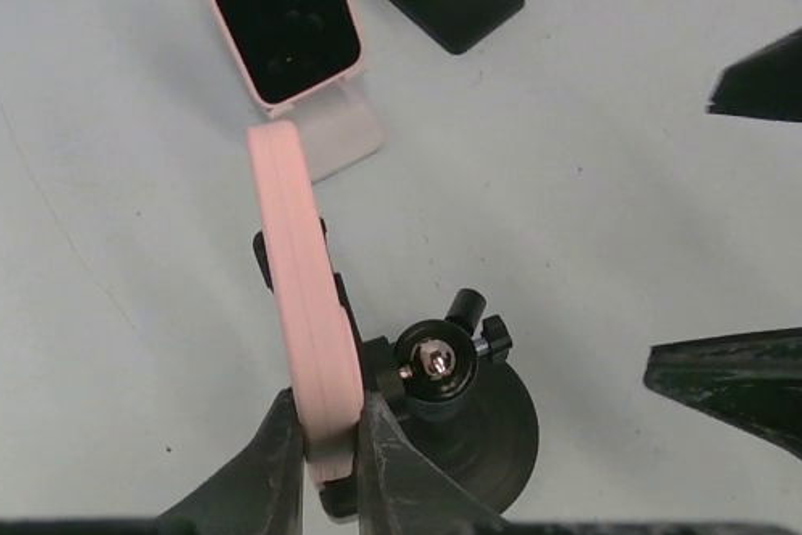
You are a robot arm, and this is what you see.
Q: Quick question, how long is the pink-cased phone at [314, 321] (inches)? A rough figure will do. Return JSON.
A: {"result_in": 3}
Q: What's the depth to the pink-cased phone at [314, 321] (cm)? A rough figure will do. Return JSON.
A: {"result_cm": 12}
